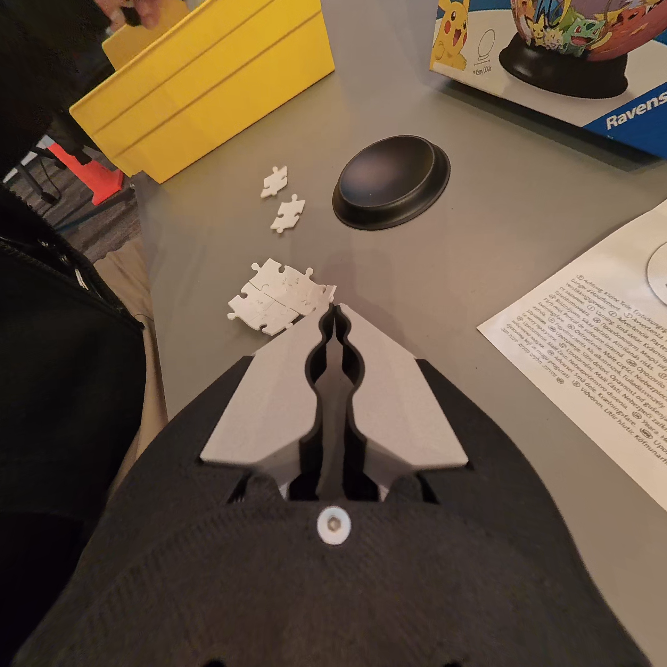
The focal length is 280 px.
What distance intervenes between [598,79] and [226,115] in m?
0.340

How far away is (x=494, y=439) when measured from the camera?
6.9 cm

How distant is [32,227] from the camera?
241mm

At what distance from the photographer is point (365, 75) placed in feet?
0.976

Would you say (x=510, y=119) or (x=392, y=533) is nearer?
(x=392, y=533)

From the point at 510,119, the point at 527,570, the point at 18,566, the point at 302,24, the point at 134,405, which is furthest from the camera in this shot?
the point at 302,24

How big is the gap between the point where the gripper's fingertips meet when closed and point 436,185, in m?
0.122

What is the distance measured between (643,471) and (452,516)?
0.113 metres

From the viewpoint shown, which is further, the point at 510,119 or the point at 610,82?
the point at 510,119

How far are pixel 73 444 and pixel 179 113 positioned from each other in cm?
34.0

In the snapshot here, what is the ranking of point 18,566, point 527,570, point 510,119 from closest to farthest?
point 527,570, point 18,566, point 510,119

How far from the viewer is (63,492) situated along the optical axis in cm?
18.0

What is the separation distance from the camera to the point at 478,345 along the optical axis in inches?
5.81

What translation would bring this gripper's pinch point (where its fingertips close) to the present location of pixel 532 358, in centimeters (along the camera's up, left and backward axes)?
(-2.7, -9.6, 1.6)

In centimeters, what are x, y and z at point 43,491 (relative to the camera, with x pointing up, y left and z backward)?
(-9.6, 17.7, -17.1)

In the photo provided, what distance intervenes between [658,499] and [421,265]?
0.144 metres

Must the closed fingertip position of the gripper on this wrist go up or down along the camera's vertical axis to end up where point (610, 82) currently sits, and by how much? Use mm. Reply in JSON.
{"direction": "up", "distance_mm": 112}

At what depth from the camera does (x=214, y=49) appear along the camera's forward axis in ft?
0.903

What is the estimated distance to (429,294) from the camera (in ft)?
0.558

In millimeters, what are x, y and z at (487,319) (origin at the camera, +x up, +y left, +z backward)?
(7, -83, -151)

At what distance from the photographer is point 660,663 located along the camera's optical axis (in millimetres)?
89

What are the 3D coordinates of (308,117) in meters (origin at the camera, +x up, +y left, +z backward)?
(0.236, 0.027, -0.306)

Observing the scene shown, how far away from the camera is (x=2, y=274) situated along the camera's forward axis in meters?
0.182

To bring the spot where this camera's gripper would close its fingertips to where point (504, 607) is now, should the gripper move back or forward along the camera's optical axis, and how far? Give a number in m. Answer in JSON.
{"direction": "back", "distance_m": 0.111}

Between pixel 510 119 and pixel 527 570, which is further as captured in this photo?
pixel 510 119

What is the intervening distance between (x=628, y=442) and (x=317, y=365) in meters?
0.128
